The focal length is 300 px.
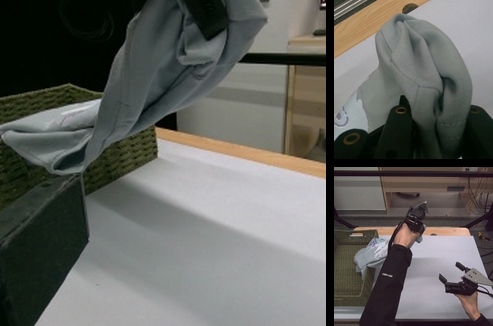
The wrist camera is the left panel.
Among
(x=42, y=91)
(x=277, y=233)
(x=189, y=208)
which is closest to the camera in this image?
(x=277, y=233)

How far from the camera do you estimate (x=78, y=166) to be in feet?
1.156

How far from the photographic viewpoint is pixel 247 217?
1.192ft

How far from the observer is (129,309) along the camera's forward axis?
269 mm

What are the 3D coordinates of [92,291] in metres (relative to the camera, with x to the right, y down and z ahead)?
(-0.066, 0.123, 0.293)

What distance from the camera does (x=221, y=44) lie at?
0.230m

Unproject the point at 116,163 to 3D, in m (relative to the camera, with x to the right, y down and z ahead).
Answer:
(-0.073, 0.001, 0.491)

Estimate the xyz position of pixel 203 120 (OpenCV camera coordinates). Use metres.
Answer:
(0.246, -0.257, 1.765)

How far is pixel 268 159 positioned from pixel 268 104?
102.6 cm

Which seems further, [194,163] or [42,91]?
[42,91]

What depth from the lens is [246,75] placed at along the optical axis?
1.470 meters

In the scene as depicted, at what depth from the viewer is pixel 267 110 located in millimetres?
1480

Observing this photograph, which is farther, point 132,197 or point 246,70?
point 246,70

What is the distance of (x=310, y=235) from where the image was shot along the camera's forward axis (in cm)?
31.9

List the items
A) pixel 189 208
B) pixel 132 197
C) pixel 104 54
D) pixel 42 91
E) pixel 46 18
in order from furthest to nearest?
pixel 104 54 → pixel 46 18 → pixel 42 91 → pixel 132 197 → pixel 189 208

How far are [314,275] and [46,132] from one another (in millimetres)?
326

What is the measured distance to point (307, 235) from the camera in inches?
12.57

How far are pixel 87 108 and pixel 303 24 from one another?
4.539 ft

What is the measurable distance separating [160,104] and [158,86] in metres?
0.016

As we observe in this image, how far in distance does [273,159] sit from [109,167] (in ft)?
0.980

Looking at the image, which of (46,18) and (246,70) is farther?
(246,70)

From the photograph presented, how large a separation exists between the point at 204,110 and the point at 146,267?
1.495 m

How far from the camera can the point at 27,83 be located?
1.365m
